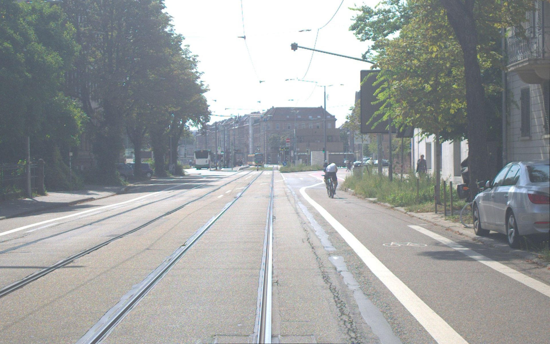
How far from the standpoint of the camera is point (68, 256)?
1578 centimetres

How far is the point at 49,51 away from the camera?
37999 millimetres

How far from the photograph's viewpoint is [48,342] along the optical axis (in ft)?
27.1

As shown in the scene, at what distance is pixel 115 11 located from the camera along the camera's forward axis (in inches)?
2464

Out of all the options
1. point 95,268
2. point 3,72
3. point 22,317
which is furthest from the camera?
point 3,72

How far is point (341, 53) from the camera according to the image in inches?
1629

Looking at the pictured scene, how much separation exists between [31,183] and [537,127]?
2226 centimetres

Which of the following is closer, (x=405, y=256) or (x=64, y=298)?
(x=64, y=298)

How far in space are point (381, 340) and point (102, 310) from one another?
319 cm

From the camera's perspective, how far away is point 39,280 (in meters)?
12.6

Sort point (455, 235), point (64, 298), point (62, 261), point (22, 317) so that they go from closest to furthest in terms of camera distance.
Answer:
point (22, 317), point (64, 298), point (62, 261), point (455, 235)

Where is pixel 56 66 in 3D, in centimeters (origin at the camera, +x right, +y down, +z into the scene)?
(-831, -388, 3770)

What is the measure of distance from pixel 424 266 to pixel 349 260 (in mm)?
1220

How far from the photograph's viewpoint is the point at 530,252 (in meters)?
15.8

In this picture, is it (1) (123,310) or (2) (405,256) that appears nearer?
(1) (123,310)

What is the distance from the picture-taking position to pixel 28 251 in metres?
16.6

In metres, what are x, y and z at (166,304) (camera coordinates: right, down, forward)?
(-1.13, 1.43, 10.39)

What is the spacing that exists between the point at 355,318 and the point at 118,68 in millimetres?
56383

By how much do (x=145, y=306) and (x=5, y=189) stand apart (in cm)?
3087

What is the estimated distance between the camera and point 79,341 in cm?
845

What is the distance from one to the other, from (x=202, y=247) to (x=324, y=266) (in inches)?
154

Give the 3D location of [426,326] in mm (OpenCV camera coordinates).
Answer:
(1419, 1453, 9071)
